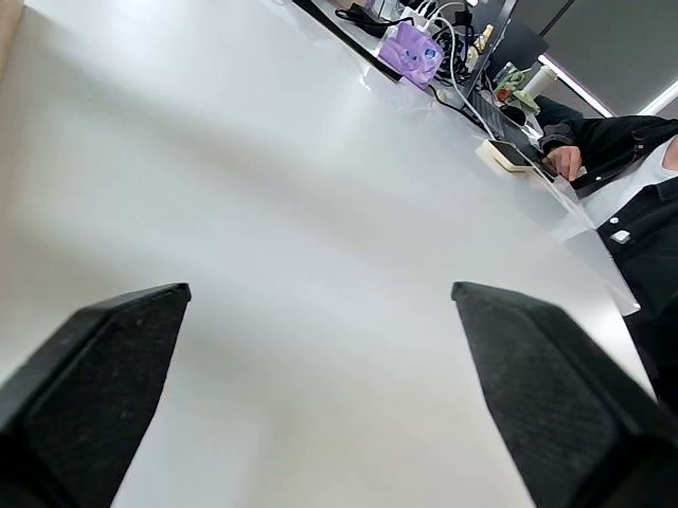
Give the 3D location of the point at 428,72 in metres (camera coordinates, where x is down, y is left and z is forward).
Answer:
(-0.396, -0.187, 0.637)

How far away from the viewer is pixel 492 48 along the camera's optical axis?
0.706 metres

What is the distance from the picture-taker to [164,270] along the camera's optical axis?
0.475 ft

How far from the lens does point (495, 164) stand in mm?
606

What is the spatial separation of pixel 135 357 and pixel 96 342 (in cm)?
1.3

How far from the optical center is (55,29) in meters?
0.208

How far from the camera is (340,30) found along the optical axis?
0.562 metres

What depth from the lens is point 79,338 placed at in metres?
0.061

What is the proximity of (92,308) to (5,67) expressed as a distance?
0.206 m

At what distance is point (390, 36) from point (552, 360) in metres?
0.717

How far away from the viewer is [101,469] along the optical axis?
0.062 m

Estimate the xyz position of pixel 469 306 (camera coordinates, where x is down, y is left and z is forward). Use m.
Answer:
(0.009, -0.038, 0.089)

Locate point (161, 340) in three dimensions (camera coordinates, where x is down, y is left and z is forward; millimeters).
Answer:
(18, 45, 84)

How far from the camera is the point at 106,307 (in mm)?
69

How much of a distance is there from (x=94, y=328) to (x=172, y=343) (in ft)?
0.092

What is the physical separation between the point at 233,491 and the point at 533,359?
10.3 cm

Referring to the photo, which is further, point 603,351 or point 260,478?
point 260,478

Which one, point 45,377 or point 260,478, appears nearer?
point 45,377

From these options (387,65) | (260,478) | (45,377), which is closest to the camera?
(45,377)

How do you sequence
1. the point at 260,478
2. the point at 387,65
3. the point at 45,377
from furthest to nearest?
the point at 387,65 > the point at 260,478 > the point at 45,377

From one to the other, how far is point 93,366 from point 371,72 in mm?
607

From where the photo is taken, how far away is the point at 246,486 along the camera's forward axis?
112mm
